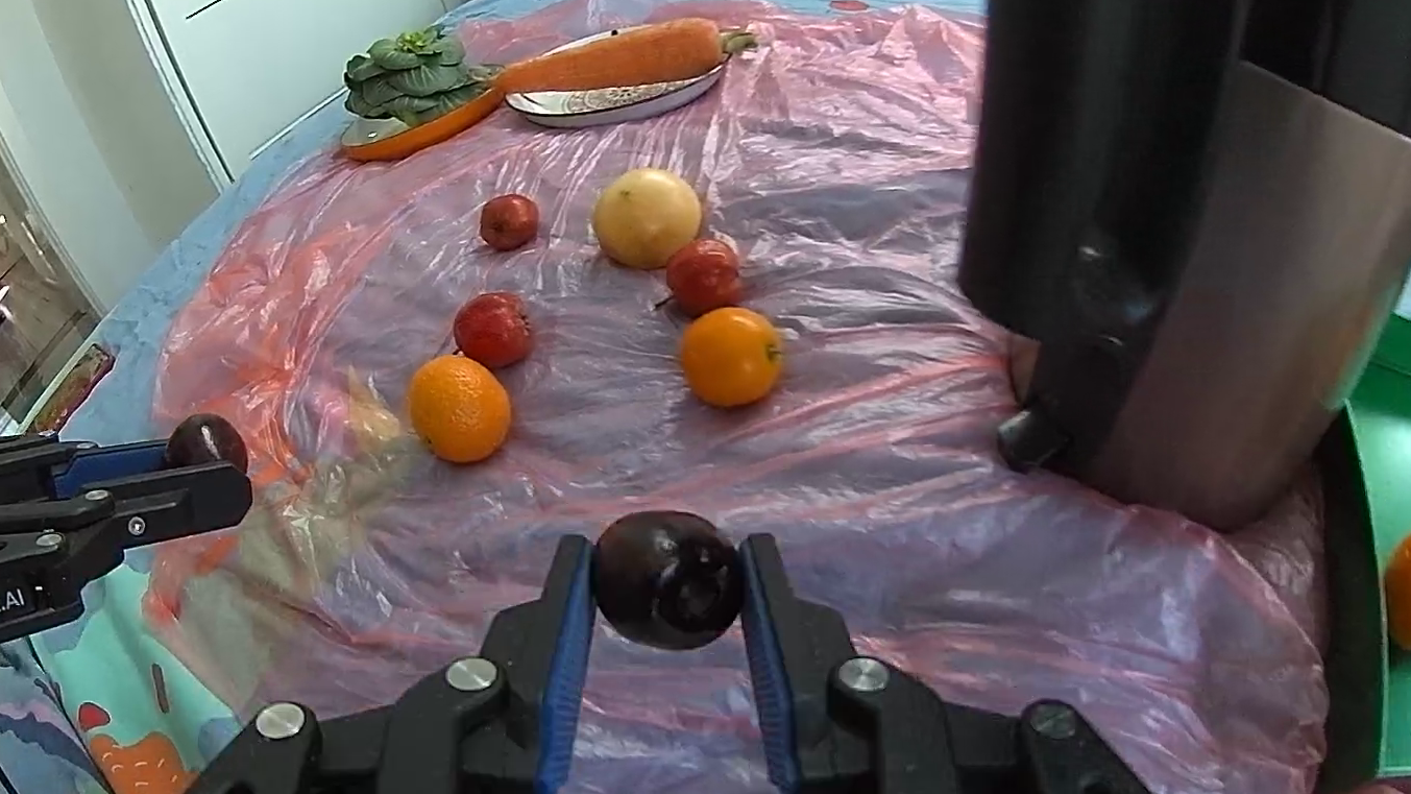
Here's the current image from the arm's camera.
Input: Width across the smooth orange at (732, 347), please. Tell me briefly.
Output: About 3.8 centimetres, judging by the image.
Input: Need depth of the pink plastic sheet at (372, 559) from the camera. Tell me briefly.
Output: That's 22.5 centimetres.
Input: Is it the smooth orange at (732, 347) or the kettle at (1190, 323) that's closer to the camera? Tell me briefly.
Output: It looks like the kettle is nearer.
